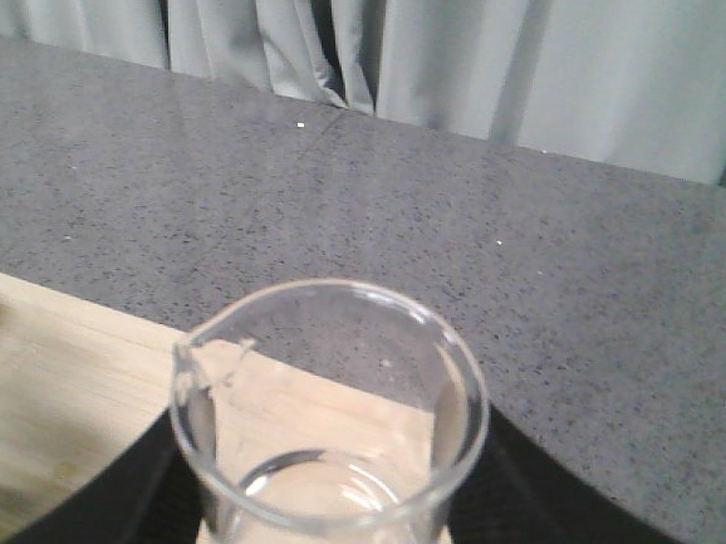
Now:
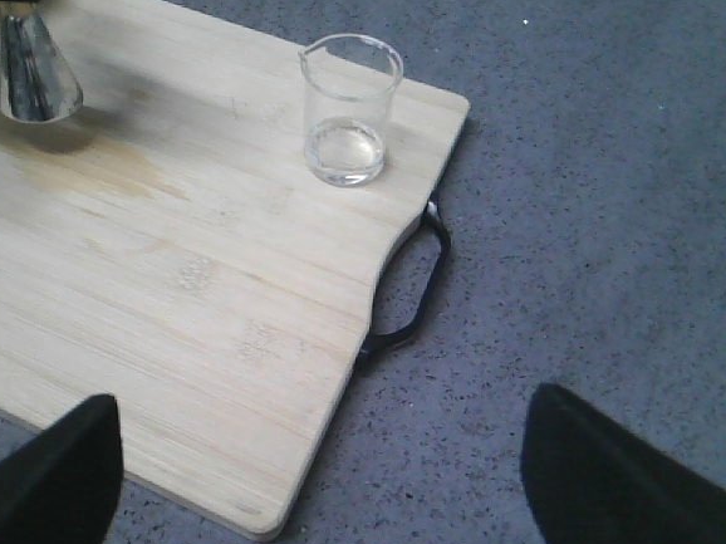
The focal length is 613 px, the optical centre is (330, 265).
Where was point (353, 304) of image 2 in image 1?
out of view
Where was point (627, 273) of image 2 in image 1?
out of view
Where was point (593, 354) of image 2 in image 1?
out of view
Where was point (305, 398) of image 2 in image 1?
out of view
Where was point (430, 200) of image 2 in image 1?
out of view
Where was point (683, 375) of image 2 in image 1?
out of view
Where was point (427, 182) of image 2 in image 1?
out of view
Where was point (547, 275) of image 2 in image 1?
out of view
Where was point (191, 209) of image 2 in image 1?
out of view
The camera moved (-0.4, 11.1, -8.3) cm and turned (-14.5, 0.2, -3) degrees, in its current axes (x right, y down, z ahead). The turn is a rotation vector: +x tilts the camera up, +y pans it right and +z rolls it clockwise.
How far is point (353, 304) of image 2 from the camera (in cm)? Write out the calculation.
In image 1: out of view, so can't triangulate
Estimated depth ≈ 28.3 cm
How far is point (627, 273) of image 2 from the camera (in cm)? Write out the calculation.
In image 1: out of view, so can't triangulate
Estimated depth ≈ 32.8 cm
